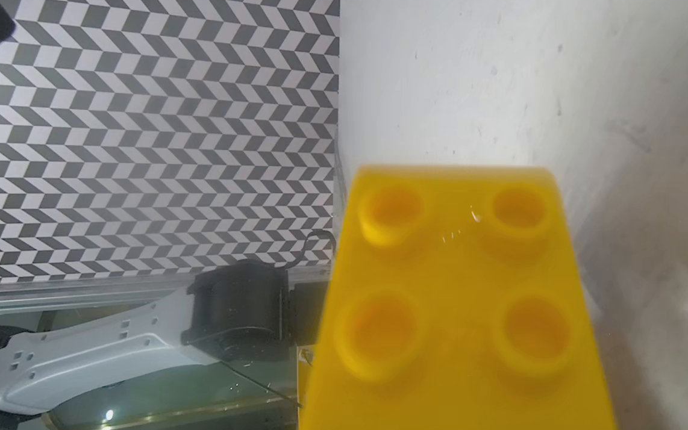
[request] distance from camera to the point at column 608, row 109? Use cm. Roughly is fine. Number only.
[reply] 6
[request] Give me the difference in range between the point at column 147, row 208 and the point at column 583, row 104, the first being farther. Use cm. Roughly is fine. Number only.
[reply] 64
[request] Next: the point at column 325, row 189 or the point at column 493, row 86, which is closer to the camera?
[reply] point at column 493, row 86
[request] How far away does the point at column 23, row 164 sit from the point where this was shot? Use cm. Roughly is fine. Number only.
[reply] 64
[request] Estimate the true distance between the point at column 325, row 189 and the point at column 608, row 109. Use cm. Roughly is fine. Number only.
[reply] 67
[request] Tell me how far it is between the point at column 147, row 208 and the point at column 493, row 86. Use cm. Roughly is fine. Number only.
[reply] 70
